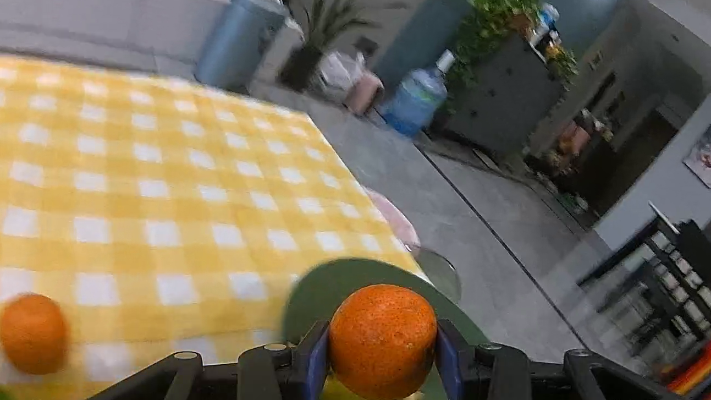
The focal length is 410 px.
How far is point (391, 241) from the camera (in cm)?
48.8
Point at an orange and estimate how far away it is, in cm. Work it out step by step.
Location: (384, 330)
Edges: (329, 342), (434, 342)
Apparent size = 434 - 329 = 105 px
Physical size ≈ 3.4 cm
Depth = focal length · physical size / apparent size = 410 · 3.4 / 105 = 13.3 cm
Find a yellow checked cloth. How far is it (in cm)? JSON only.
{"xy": [170, 211], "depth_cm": 30.3}
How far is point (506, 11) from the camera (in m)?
2.303
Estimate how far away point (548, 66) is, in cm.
292.8
